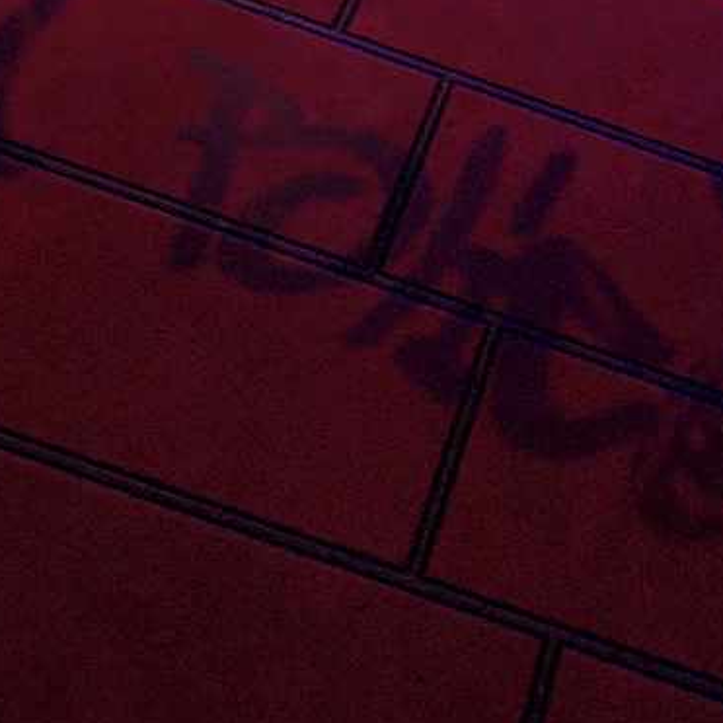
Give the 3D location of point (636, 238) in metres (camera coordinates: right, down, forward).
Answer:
(0.55, -0.23, 1.24)

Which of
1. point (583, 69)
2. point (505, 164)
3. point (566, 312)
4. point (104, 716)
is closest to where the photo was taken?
point (104, 716)

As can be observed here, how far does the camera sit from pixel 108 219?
1.22 metres

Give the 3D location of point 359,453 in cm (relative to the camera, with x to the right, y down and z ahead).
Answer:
(0, 16, 105)

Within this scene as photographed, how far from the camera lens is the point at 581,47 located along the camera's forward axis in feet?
4.67

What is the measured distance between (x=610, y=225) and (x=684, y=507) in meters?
0.57

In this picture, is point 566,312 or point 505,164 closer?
point 566,312

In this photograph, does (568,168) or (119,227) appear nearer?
(119,227)

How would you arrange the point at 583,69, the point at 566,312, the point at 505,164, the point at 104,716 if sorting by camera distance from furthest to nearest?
the point at 583,69
the point at 505,164
the point at 566,312
the point at 104,716

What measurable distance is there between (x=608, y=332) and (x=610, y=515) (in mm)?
348

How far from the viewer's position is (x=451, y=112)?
134 centimetres

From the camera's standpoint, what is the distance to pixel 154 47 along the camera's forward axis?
1.38 metres

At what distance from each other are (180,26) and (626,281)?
1030 mm

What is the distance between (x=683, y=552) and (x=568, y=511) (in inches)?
8.3

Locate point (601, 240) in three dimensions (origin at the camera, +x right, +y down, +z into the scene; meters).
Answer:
(0.47, -0.23, 1.23)

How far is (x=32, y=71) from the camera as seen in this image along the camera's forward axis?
1349 mm

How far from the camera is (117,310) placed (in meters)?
1.15

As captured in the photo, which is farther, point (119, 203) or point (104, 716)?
point (119, 203)

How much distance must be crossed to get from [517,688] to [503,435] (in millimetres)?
418

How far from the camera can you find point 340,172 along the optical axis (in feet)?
4.20

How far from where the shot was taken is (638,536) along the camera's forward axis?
100 cm

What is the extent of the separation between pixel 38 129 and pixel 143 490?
2.40ft

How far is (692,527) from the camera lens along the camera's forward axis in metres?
1.01
